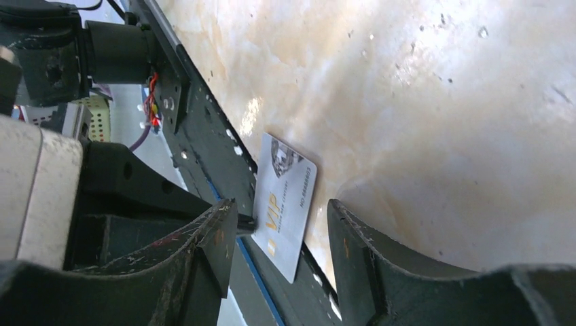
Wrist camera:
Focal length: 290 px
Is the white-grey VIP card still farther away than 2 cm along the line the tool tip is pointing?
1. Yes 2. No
1.
